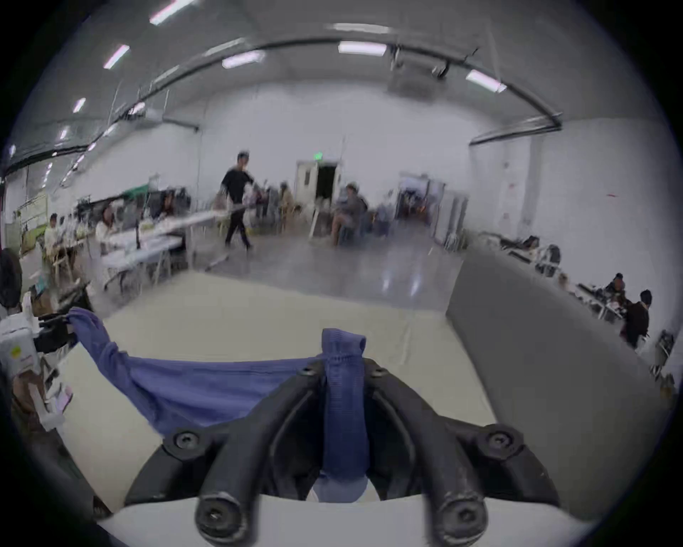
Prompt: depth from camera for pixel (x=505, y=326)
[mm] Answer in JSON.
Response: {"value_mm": 612}

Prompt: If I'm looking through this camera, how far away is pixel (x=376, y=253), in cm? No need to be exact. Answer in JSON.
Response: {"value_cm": 438}

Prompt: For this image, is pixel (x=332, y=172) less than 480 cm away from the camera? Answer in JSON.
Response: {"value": false}

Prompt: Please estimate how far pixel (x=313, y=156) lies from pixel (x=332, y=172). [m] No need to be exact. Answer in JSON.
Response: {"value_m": 0.89}

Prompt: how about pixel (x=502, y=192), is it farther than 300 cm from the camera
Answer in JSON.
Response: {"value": true}

